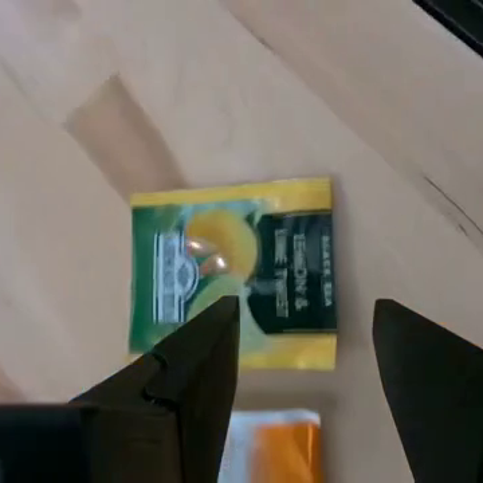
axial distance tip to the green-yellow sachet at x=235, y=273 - 2 inches
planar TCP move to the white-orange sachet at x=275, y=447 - 0 inches left, then 2 inches down
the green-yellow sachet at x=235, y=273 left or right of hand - left
